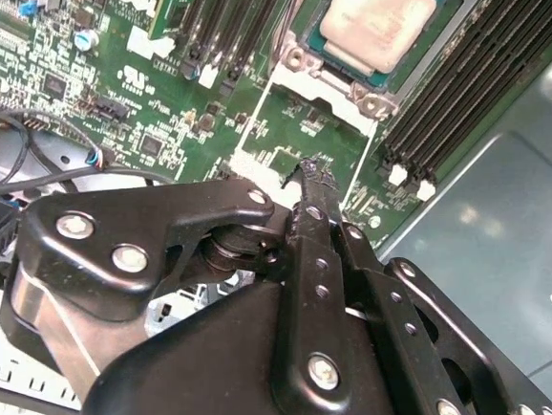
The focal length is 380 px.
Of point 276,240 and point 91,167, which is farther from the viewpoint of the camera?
point 91,167

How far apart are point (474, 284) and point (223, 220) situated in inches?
5.31

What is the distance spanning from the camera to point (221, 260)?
0.108 metres

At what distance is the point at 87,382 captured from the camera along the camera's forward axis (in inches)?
2.36

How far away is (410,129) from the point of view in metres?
0.211

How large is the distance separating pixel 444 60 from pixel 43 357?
203mm

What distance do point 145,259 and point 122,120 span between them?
6.69 inches

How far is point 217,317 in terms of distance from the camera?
70 mm

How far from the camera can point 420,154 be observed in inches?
8.43

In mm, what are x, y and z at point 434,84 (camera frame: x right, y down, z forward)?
(82, -64, 195)

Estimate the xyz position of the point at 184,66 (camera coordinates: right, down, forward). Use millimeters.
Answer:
(-44, -69, 186)

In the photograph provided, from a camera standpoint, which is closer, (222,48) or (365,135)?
(222,48)

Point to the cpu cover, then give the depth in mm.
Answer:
[357,89], 199 mm

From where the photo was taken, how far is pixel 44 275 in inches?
2.57

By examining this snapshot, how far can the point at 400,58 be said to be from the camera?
0.184 metres

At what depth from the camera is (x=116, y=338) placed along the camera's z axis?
0.065m

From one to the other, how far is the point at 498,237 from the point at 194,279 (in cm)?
14.5

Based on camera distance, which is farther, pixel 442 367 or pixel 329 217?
pixel 329 217
